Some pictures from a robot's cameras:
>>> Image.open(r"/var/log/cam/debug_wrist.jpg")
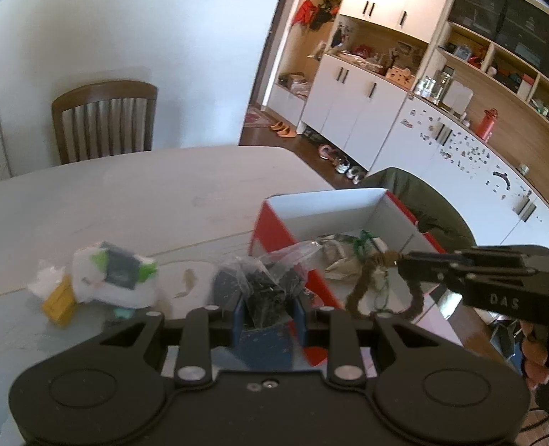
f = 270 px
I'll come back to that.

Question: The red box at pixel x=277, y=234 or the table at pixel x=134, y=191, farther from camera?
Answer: the table

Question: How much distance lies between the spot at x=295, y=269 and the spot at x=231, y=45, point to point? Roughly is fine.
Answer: 1.29 m

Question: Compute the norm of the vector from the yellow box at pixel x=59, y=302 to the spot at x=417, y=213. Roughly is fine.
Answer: 0.95 m

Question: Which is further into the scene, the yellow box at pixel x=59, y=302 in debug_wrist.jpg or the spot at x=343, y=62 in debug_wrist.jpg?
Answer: the spot at x=343, y=62 in debug_wrist.jpg

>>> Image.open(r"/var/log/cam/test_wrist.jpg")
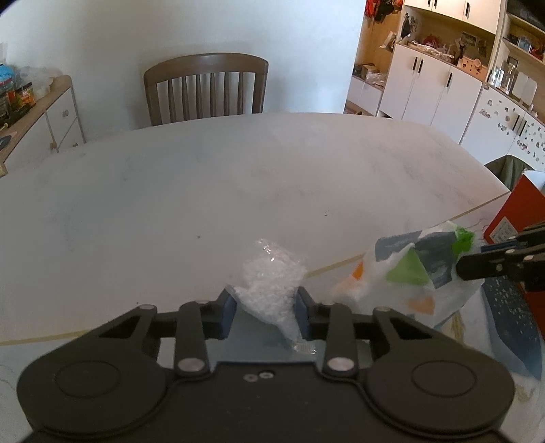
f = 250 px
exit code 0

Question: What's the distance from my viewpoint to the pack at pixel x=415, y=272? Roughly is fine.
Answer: 0.13 m

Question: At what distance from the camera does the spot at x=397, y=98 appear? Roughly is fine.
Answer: 2.02 m

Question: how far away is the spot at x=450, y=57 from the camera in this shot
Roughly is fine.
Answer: 1.40 m

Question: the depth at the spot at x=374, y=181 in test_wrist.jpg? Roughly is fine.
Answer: 0.30 m

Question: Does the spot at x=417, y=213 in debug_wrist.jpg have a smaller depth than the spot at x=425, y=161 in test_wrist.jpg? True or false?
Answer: false

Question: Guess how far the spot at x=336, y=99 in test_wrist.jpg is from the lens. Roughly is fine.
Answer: 1.19 m

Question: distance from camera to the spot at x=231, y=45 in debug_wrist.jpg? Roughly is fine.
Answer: 1.05 m

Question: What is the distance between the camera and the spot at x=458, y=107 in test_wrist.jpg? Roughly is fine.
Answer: 1.45 m

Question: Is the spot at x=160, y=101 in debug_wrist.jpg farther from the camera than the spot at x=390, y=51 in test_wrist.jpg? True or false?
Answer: false

